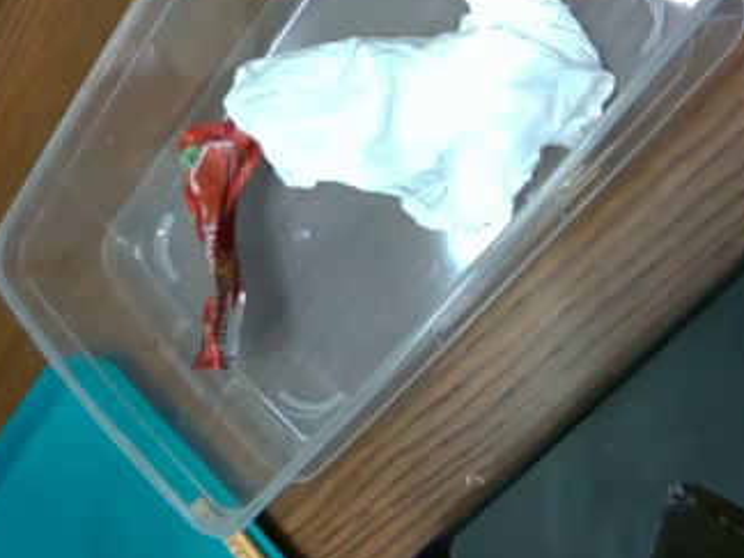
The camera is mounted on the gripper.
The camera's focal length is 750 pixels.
Query: Compare the red wrapper near (221, 155) and the white tissue near (416, 120): which is nearer the fingertips?
Result: the white tissue
